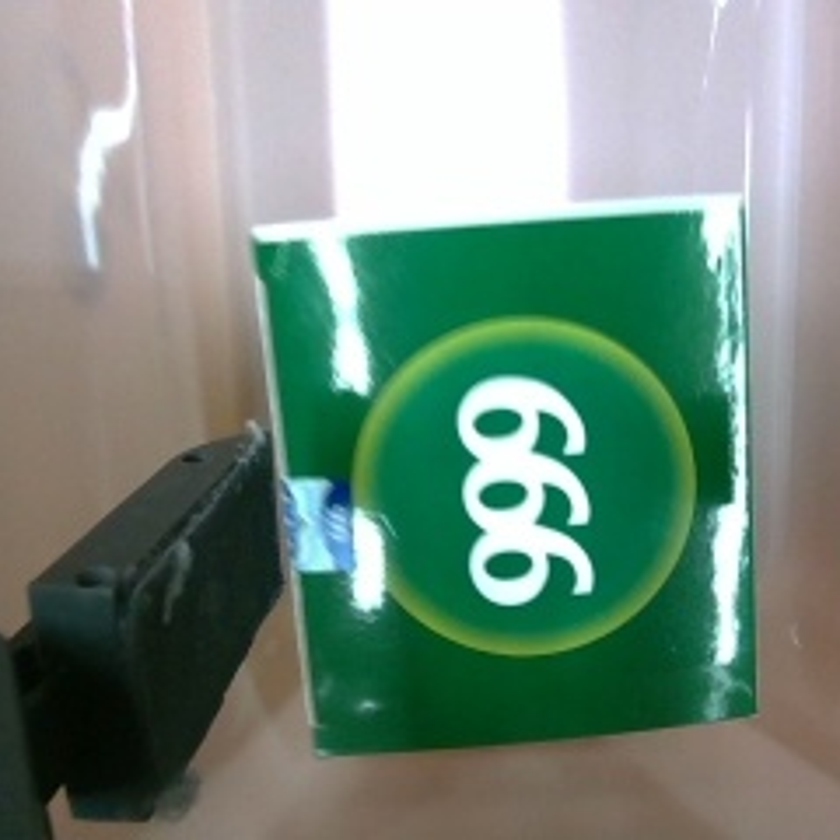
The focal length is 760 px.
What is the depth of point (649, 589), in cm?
13.4
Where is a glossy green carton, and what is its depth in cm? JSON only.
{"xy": [505, 355], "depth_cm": 12.7}
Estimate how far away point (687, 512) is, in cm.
13.3
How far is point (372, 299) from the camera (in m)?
0.125
